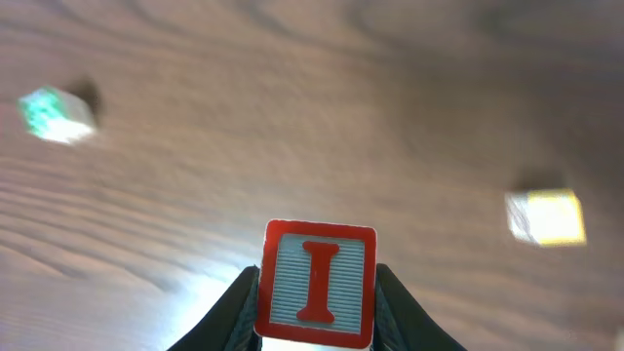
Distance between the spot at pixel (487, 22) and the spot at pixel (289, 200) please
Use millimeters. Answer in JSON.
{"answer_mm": 211}
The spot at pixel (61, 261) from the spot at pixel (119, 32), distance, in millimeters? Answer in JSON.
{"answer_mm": 206}
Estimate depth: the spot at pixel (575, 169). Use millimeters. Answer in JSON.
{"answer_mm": 234}
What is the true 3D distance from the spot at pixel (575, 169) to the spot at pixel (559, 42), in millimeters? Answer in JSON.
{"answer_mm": 98}
